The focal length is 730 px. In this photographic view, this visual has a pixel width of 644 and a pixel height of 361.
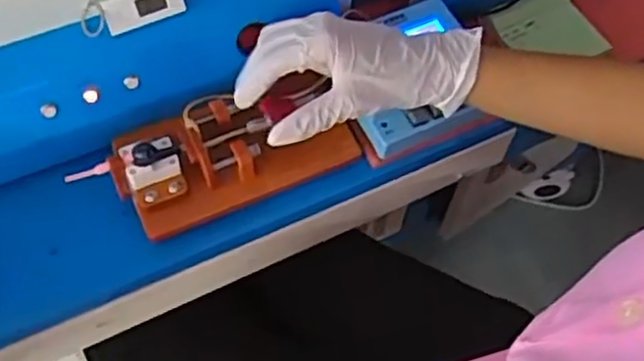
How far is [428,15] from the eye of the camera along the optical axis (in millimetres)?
570

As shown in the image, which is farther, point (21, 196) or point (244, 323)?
point (244, 323)

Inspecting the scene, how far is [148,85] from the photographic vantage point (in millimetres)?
523

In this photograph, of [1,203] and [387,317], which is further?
[387,317]

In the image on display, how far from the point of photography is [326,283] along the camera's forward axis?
651 mm

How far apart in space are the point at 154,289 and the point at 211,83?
159mm

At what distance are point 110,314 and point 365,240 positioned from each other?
0.233 m

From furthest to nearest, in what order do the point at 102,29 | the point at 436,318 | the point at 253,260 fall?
the point at 436,318 > the point at 253,260 > the point at 102,29

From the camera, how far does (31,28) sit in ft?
1.637

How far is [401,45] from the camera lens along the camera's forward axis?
0.508m

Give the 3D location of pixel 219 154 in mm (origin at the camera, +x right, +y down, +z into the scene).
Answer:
(-76, -19, 534)

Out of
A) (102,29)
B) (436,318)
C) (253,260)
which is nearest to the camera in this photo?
(102,29)

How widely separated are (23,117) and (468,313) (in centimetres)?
40.7

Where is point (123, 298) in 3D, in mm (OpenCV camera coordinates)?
(-145, 86, 530)

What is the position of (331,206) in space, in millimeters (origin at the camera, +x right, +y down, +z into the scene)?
(7, 20, 570)

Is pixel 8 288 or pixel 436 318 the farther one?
pixel 436 318

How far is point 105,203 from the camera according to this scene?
534mm

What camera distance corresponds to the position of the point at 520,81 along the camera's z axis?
0.510 metres

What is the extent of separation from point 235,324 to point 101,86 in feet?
0.793

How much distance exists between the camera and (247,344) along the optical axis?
632 millimetres

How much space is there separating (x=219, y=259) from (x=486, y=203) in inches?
25.06

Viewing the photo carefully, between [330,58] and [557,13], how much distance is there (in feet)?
0.800

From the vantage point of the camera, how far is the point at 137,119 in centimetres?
53.8
